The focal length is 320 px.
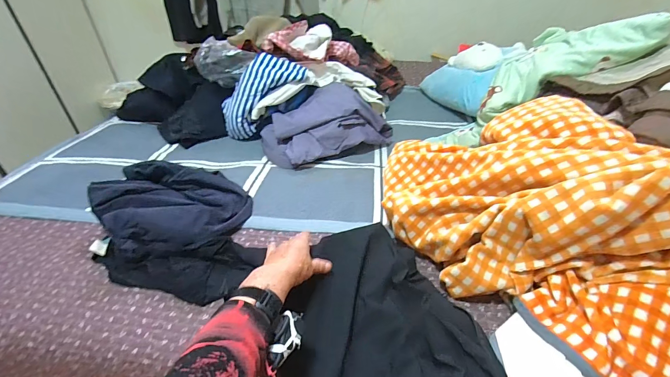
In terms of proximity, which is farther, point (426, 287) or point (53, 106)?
point (53, 106)

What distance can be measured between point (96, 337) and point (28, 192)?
1.727 feet

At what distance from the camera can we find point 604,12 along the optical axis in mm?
1498

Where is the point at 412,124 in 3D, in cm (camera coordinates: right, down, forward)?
(27.9, -22.8, 115.2)

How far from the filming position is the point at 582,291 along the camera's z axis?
449 millimetres

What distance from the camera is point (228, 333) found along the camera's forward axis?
0.340 metres

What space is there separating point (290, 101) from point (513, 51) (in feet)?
2.665

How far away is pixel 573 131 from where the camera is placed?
1.866 feet

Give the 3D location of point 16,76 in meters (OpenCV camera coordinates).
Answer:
(-1.377, -0.484, 1.394)

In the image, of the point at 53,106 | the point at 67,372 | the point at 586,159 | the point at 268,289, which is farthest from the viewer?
the point at 53,106

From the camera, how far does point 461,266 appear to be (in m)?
0.523

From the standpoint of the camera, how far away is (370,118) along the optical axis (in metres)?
0.952

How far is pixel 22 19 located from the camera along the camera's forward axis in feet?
4.509

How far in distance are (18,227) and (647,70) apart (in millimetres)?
1370

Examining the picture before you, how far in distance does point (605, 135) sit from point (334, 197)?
533mm

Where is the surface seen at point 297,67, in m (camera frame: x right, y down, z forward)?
(-0.111, -0.363, 0.967)

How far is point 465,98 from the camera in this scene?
41.82 inches

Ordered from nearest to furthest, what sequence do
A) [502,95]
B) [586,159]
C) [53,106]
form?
[586,159], [502,95], [53,106]

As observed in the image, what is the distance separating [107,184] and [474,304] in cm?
73.5

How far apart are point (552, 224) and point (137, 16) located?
92.67 inches

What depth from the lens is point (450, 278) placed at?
0.535 m

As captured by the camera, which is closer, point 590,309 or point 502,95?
point 590,309

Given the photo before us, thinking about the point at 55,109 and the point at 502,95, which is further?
the point at 55,109
